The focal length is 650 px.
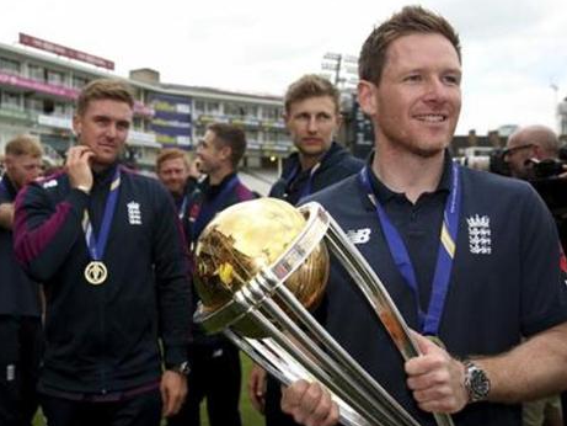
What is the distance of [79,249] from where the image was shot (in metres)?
3.05

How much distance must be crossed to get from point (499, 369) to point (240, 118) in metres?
78.8

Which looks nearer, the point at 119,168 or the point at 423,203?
the point at 423,203

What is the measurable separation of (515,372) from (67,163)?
2.30 metres

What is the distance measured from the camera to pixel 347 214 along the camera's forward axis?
1960 mm

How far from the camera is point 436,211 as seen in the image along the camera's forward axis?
190cm

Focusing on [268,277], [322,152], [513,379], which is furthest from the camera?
[322,152]

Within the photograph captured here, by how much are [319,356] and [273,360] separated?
0.68 ft

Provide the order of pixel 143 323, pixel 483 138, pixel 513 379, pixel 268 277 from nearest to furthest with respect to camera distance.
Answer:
pixel 268 277 < pixel 513 379 < pixel 143 323 < pixel 483 138

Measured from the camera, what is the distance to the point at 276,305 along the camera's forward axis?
4.07ft

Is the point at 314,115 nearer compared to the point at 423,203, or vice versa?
the point at 423,203

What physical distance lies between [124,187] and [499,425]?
2166 mm

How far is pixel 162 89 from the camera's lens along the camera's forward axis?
72.8 metres

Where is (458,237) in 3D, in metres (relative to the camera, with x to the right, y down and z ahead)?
(0.50, 0.07, 1.82)

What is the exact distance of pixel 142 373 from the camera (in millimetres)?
3138

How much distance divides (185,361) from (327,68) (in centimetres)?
3294

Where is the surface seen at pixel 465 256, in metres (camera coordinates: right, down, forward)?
(0.51, 0.12, 1.79)

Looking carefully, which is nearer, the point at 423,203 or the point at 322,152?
the point at 423,203

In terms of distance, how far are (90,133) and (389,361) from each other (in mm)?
2104

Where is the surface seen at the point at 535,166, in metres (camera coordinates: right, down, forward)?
(1.33, -0.24, 3.38)

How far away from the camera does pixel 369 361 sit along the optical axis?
5.99 ft

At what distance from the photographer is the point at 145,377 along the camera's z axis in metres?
3.15

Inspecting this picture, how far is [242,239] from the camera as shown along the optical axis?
132 centimetres
